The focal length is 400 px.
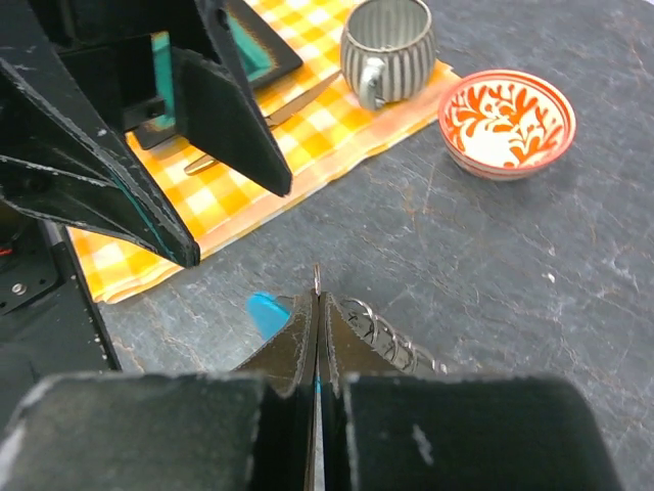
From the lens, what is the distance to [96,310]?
380mm

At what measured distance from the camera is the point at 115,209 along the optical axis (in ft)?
0.491

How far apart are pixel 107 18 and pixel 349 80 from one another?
0.296 meters

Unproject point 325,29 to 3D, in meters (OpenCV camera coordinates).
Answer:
(0.000, -0.277, 0.506)

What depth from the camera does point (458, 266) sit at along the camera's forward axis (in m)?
0.353

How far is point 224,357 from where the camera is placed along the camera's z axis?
0.340m

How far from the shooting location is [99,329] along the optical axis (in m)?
0.369

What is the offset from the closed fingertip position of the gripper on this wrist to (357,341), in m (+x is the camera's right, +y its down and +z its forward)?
(0.010, 0.003, -0.050)

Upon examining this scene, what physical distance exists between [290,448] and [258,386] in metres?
0.026

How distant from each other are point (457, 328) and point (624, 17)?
43.4 centimetres

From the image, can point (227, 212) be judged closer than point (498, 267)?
No

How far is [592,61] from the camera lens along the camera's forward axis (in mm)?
440

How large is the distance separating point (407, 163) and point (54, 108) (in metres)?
0.332

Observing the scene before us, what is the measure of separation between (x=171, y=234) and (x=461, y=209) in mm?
300

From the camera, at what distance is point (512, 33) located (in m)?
0.474

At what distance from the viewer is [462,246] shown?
0.361m

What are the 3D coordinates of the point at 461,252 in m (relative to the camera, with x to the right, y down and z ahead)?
(0.122, 0.005, 0.358)

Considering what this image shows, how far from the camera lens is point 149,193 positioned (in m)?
0.139

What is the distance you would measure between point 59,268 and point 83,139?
0.331 meters

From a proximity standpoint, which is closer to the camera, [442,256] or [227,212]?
[442,256]

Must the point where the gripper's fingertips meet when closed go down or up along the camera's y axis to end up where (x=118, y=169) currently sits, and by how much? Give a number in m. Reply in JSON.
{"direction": "up", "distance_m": 0.047}

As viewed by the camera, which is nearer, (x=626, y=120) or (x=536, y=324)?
(x=536, y=324)

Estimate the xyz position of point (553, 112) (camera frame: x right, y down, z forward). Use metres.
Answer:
(0.206, -0.121, 0.357)

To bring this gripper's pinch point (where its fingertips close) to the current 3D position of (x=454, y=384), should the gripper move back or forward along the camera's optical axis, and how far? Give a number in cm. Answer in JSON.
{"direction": "back", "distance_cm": 11.5}

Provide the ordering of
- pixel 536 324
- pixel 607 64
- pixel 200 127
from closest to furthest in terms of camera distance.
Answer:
pixel 200 127 < pixel 536 324 < pixel 607 64

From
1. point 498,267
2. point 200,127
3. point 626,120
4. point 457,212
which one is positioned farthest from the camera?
point 626,120

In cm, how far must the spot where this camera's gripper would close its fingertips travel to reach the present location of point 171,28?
13.9
